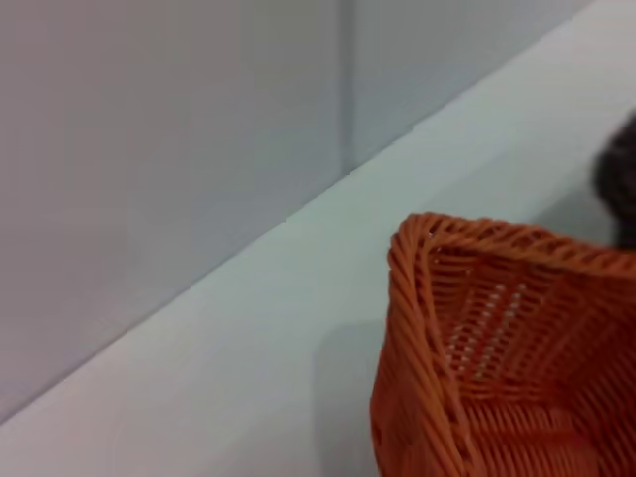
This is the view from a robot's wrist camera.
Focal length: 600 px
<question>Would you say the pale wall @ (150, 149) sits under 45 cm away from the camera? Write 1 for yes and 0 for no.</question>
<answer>1</answer>
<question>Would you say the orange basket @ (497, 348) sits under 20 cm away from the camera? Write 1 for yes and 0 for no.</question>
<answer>0</answer>
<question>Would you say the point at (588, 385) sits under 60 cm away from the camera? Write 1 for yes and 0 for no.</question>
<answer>1</answer>
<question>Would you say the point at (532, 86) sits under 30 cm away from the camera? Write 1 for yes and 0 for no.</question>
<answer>0</answer>
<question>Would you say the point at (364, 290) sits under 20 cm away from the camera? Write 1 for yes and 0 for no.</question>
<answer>0</answer>
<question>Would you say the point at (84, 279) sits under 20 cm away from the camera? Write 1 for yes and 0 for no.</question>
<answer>0</answer>
